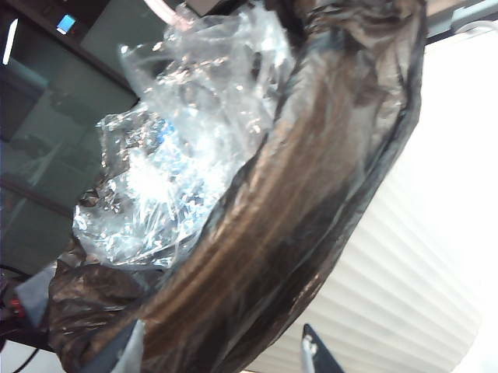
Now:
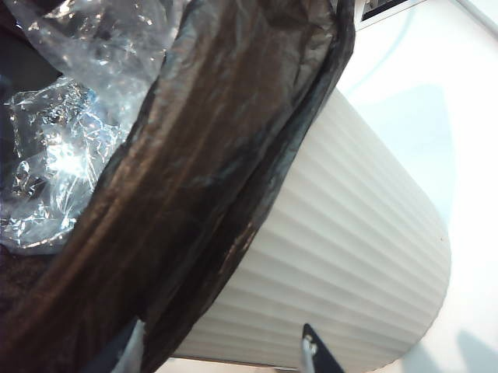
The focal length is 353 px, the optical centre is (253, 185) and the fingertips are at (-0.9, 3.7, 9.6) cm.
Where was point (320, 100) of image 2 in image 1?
[387, 167]
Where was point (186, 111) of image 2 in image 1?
[280, 183]
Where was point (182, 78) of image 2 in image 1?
[279, 156]
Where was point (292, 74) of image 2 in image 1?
[366, 146]
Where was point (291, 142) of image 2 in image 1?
[359, 205]
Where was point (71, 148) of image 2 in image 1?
[152, 172]
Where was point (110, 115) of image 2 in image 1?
[188, 147]
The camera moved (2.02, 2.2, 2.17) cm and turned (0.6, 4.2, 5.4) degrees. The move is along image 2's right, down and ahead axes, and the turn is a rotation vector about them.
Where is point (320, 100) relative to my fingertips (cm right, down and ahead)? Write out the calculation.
Same point in image 1: (387, 167)
Lens distortion: small
Without the rotation = (387, 167) rotated by (-0.6, -4.2, -5.4) degrees = (356, 160)
Disparity in y = 160 - 100 = 60 px
Pixels from centre = 160 - 185 = -25 px
Depth = (focal length · move down - pixels from centre · move ahead) / disparity = (353 · 2.2 - (-25) · 2.17) / 60 = (776.6 - (-54.25)) / 60 = 830.85 / 60 = 13.8 cm
Right of the camera = (x - centre x) · depth / focal length = (320 - 253) · 13.8 / 353 = 2.6 cm
Down from the camera = (y - centre y) · depth / focal length = (100 - 185) · 13.8 / 353 = -3.3 cm
Offset = (right, down, depth) - fingertips = (2.6, -3.3, 13.8) - (-0.9, 3.7, 9.6) = (3.5, -7.0, 4.2) cm
Is that point where the fingertips would close? no
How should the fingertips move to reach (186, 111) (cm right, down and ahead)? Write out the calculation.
Same point in image 1: (280, 183)
Lens distortion: small
Without the rotation = (280, 183) rotated by (-0.6, -4.2, -5.4) degrees = (254, 185)
Disparity in y = 185 - 111 = 74 px
Pixels from centre = 185 - 185 = 0 px
Depth = (focal length · move down - pixels from centre · move ahead) / disparity = (353 · 2.2 - 0 · 2.17) / 74 = (776.6 - 0) / 74 = 776.6 / 74 = 10.5 cm
Right of the camera = (x - centre x) · depth / focal length = (186 - 253) · 10.5 / 353 = -2.0 cm
Down from the camera = (y - centre y) · depth / focal length = (111 - 185) · 10.5 / 353 = -2.2 cm
Offset = (right, down, depth) - fingertips = (-2.0, -2.2, 10.5) - (-0.9, 3.7, 9.6) = (-1.1, -5.9, 0.9) cm
Is that point where the fingertips would close? no
